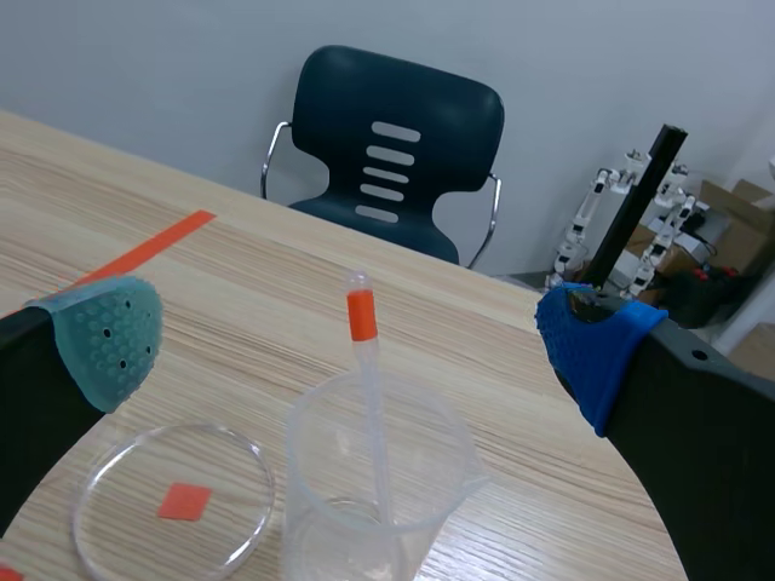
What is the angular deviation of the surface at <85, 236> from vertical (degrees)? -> 90 degrees
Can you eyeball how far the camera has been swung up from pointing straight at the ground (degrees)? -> 56 degrees
